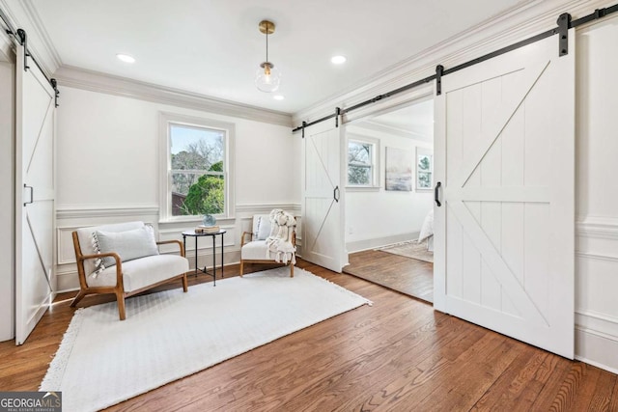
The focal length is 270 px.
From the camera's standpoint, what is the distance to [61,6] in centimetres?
208

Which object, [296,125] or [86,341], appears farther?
[296,125]

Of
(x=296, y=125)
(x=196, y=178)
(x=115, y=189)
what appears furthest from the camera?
(x=296, y=125)

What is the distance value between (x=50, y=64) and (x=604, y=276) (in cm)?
519

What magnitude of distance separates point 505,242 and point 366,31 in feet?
7.12

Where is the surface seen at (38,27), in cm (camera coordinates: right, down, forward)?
(-231, -153, 227)

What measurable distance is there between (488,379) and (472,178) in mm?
1547

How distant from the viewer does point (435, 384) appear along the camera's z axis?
5.35ft

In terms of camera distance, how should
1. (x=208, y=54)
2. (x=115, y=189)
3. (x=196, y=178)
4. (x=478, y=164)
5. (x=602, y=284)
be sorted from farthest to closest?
1. (x=196, y=178)
2. (x=115, y=189)
3. (x=208, y=54)
4. (x=478, y=164)
5. (x=602, y=284)

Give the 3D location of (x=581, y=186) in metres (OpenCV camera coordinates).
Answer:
(1.87, -0.13, 1.83)

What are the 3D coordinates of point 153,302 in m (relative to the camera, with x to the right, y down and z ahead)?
(-1.65, 1.02, 2.81)

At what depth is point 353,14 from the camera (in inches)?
85.4

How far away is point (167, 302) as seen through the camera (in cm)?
282

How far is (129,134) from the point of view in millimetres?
3504

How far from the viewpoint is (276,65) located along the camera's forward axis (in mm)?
2988

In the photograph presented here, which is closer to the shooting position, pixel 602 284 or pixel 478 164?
pixel 602 284

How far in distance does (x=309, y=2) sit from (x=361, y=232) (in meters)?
4.02

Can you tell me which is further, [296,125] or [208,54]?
[296,125]

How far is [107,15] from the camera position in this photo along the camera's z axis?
7.16ft

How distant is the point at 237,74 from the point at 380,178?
3.48 meters

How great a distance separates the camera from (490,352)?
1.96m

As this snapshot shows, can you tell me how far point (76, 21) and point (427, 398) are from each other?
3.84 metres

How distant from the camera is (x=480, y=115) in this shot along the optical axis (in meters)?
2.29
